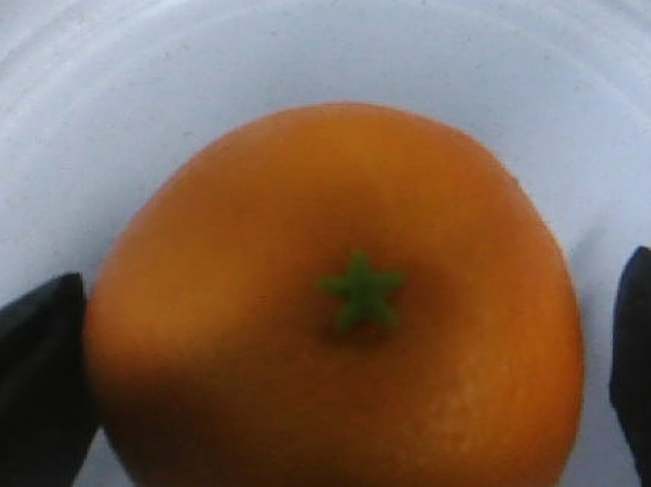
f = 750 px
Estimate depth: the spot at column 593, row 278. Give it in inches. The spot at column 593, row 278 sits about 6.2 inches away.
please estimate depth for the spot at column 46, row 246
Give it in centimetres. Maybe 16.0 centimetres.
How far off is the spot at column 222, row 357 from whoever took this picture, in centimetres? I'd estimate 9.4 centimetres.
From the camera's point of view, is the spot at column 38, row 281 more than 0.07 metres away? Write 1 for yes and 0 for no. 1
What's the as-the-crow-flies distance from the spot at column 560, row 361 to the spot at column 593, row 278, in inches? About 2.4 inches, straight-line.
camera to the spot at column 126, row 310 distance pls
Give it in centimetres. Approximately 10.2 centimetres.
